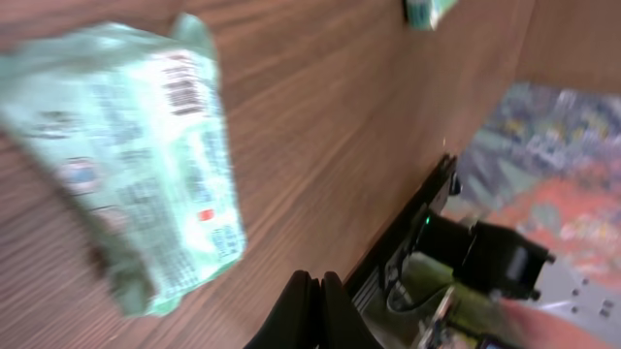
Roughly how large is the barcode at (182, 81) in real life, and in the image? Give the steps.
Actual span ≈ 2.5 cm
Edge pixels: (178, 52), (187, 115)
Span in pixels = √((187 - 178)² + (115 - 52)²) = 64 px
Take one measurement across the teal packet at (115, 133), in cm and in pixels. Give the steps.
Actual span ≈ 11.9 cm
Edge pixels: (98, 25), (144, 314)
Span in pixels = √((144 - 98)² + (314 - 25)²) = 293 px
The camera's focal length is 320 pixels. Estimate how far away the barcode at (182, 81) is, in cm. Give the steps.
Depth = focal length × actual span / span in pixels = 320 × 2.5 / 64 = 12.5 cm
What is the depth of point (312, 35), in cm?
20.4
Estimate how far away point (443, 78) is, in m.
0.407
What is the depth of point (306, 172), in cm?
25.0
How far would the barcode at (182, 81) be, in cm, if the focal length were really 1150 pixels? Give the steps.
Depth = focal length × actual span / span in pixels = 1150 × 2.5 / 64 = 44.9 cm
